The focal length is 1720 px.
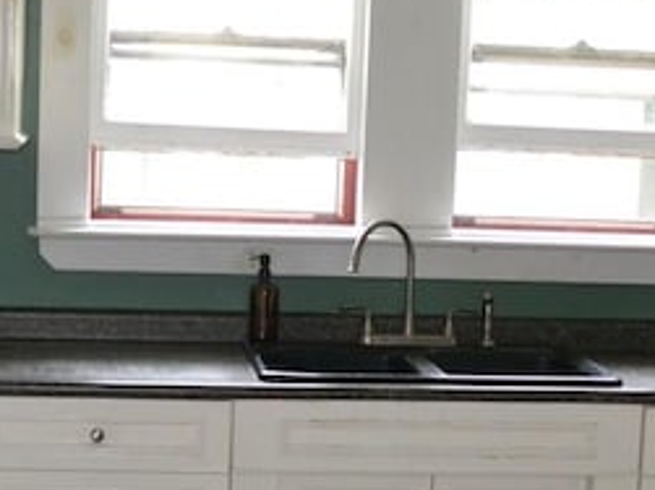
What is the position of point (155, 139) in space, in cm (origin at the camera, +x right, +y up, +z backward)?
(-39, 24, -393)

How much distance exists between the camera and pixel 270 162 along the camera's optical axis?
4047 millimetres

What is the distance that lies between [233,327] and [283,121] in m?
0.49

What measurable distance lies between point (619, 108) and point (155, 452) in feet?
4.74

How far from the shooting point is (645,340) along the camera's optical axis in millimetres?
4124

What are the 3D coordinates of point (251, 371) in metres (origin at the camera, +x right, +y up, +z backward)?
(-0.16, -0.27, -3.60)

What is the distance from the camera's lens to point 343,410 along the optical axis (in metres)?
3.45

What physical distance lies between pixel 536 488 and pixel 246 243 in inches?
34.8

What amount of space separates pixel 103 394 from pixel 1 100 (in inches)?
26.1

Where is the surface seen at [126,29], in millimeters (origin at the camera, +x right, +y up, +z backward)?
(-458, 490, -3922)

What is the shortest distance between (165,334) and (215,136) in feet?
1.55

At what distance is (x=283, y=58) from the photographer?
3975mm

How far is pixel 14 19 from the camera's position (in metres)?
3.56

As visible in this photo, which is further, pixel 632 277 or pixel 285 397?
pixel 632 277

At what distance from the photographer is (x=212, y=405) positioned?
342 cm

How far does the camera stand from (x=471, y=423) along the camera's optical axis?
3.49m

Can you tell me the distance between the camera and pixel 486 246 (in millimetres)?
4002

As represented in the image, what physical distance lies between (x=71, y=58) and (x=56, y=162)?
0.78 feet

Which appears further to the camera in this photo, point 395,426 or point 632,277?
point 632,277

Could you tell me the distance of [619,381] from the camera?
11.9 feet
